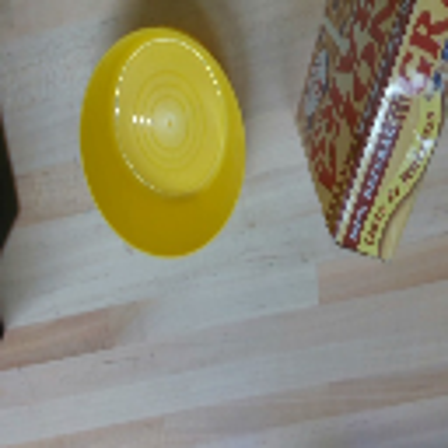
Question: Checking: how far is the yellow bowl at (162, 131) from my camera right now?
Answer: 33.3 cm, roughly.

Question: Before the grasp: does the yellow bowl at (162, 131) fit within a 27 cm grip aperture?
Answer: yep

